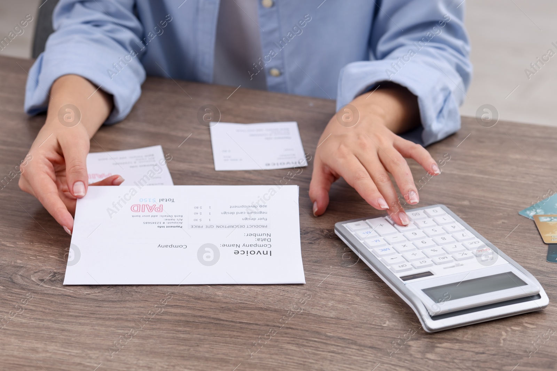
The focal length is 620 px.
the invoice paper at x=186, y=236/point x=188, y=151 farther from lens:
point x=188, y=151
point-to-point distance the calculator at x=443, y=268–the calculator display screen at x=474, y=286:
3 cm
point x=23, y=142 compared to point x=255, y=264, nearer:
point x=255, y=264
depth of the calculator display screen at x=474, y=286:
52 cm
